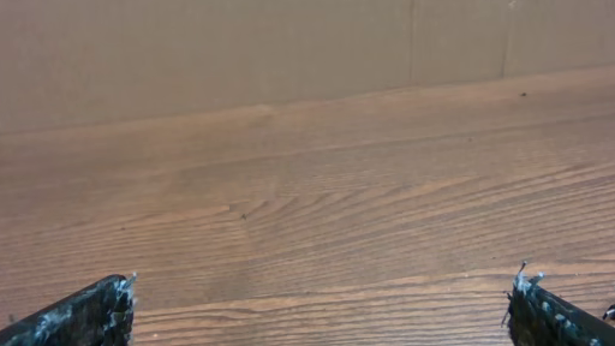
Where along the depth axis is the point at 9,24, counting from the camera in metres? 0.553 metres
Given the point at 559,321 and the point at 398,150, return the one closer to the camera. the point at 559,321
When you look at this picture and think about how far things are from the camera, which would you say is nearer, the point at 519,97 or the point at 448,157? the point at 448,157
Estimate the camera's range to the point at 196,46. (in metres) 0.569 metres
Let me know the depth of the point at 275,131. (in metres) 0.534 metres
